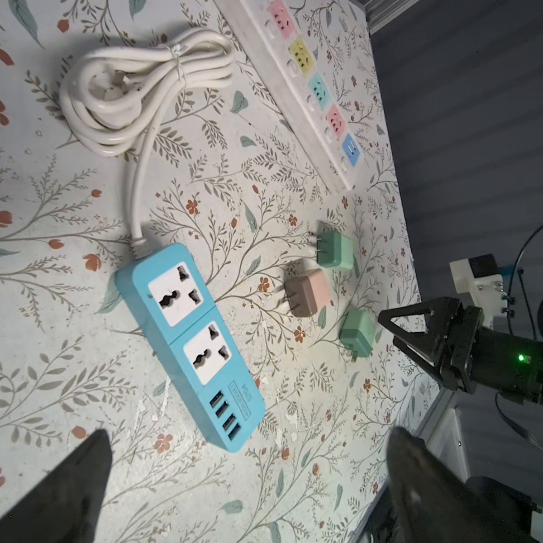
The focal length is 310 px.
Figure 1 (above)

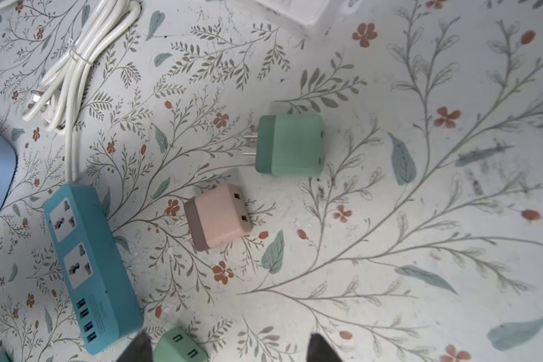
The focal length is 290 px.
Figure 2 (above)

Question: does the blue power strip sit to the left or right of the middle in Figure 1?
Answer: left

